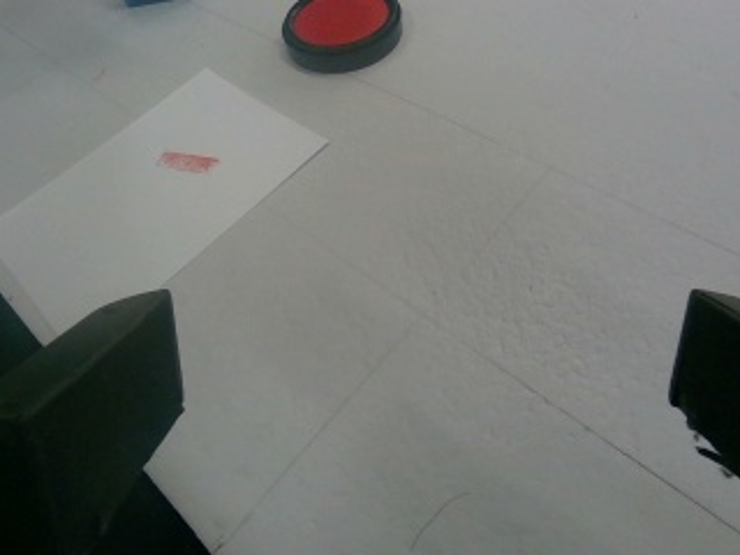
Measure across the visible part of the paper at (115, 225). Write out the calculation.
Physical size ≈ 14.6 cm
Opposite edges: (25, 290), (273, 112)
Apparent size = √((273 - 25)² + (290 - 112)²) = 305 px
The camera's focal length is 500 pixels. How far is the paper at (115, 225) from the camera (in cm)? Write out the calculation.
Depth = focal length × physical size / apparent size = 500 × 14.6 / 305 = 23.9 cm
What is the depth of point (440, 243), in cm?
21.1
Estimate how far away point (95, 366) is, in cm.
6.9
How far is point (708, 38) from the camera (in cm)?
25.4
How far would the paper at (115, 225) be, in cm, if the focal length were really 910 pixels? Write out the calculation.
Depth = focal length × physical size / apparent size = 910 × 14.6 / 305 = 43.6 cm
